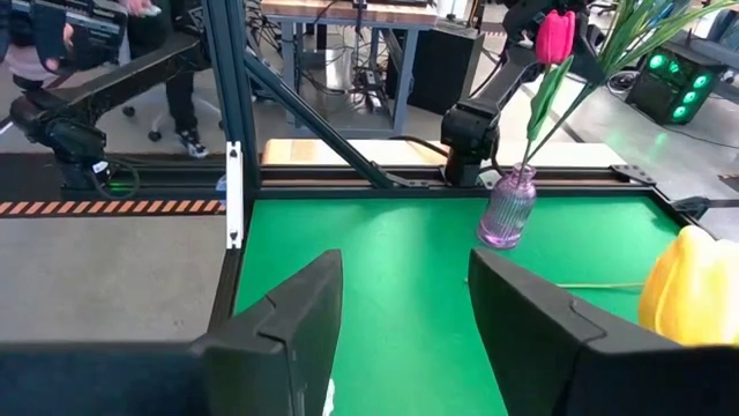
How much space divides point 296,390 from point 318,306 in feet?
0.055

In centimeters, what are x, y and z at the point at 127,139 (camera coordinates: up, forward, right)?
(38.9, 216.5, -140.7)

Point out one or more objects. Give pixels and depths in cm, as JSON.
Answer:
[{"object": "red bud", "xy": [554, 34], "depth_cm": 40.1}]

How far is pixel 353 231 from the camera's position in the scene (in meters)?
0.568

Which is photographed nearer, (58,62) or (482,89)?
(58,62)

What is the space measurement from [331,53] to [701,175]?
8.982 ft

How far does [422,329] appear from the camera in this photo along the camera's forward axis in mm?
448

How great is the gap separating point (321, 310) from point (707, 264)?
0.143 m

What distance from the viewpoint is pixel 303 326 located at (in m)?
0.066

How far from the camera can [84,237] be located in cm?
156.8

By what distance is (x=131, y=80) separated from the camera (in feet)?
1.753

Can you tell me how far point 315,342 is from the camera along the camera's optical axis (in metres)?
0.077

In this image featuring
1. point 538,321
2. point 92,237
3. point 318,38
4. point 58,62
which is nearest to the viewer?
point 538,321

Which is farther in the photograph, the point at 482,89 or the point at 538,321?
the point at 482,89

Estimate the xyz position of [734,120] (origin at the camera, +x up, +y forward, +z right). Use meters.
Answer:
(0.709, 3.090, 3.060)

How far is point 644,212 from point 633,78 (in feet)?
11.640

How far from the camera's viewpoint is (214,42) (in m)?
0.448

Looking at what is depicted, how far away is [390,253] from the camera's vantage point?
0.540m
